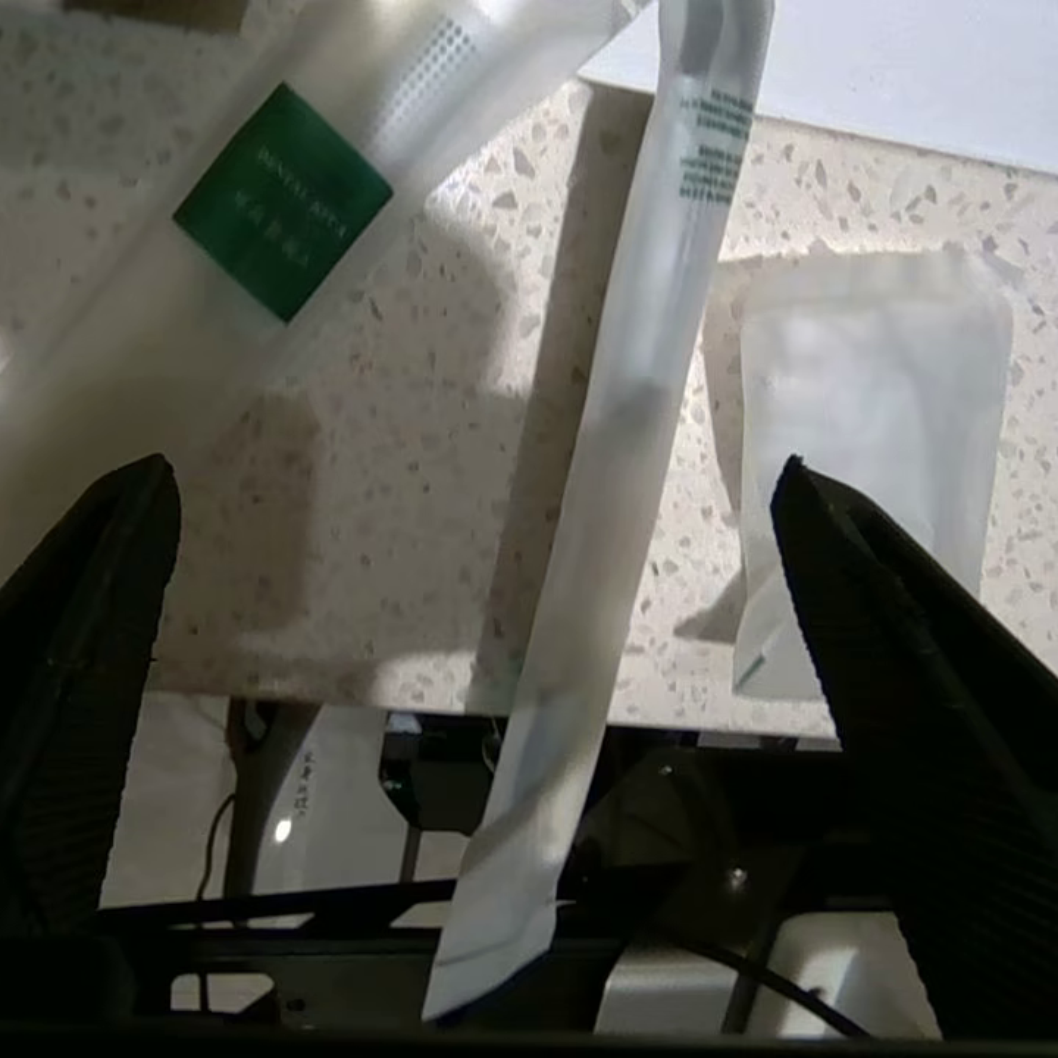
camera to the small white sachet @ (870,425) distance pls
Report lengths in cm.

17.5 cm

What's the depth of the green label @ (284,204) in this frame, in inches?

6.0 in

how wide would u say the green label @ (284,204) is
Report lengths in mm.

25 mm

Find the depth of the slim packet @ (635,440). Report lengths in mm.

169 mm

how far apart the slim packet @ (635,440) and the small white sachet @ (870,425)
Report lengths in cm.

4.5 cm

